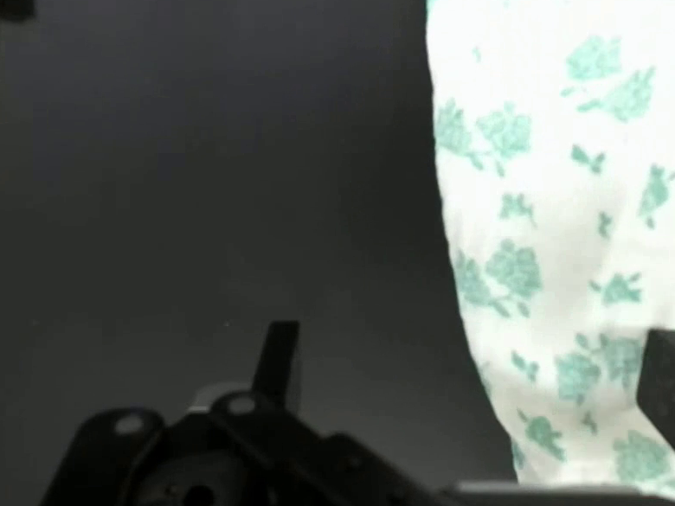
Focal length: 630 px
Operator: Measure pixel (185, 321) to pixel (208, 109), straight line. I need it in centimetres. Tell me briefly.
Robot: Roughly 7.5 centimeters.
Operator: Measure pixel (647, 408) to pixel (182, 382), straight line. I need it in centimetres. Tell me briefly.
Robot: Roughly 15.6 centimeters.
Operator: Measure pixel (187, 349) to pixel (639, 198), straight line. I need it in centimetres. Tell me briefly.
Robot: Roughly 15.4 centimeters.
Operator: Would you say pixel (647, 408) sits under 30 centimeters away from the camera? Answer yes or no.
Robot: yes
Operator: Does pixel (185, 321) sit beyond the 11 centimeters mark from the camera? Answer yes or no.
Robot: yes
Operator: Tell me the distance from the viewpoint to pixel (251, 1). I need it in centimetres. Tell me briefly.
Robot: Maybe 17.4 centimeters.
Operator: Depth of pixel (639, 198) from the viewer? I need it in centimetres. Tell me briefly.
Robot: 14.5 centimeters.
